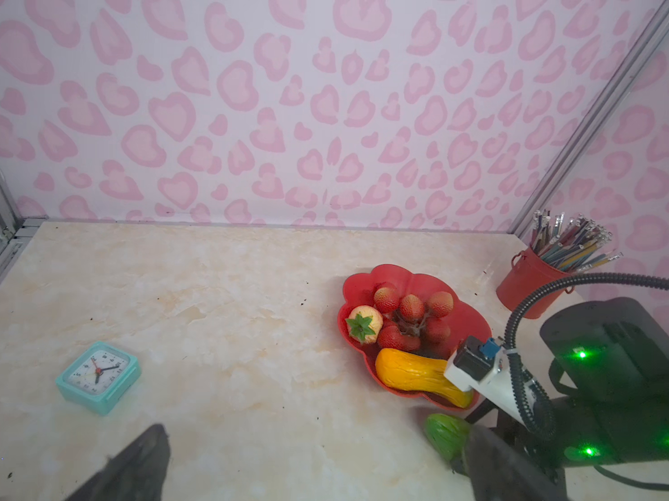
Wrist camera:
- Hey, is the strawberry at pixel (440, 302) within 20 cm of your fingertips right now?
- No.
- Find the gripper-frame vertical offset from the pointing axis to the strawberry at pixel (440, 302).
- 15.3 cm down.
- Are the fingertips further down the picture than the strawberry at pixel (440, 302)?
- Yes.
